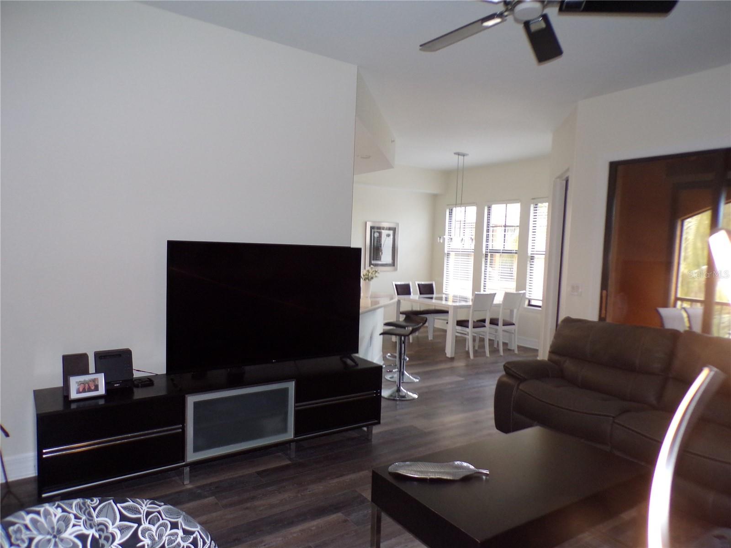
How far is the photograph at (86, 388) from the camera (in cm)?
300.5
